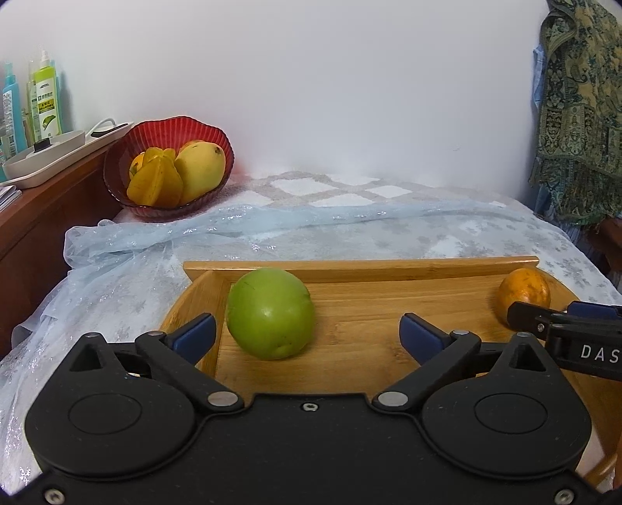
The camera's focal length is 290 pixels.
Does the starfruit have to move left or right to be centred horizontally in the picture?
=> Right.
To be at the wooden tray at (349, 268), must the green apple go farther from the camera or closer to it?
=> Farther.
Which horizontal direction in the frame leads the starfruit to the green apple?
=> Right.
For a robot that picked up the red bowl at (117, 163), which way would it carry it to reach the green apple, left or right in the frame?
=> Right.
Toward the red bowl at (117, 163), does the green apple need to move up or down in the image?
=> Up.
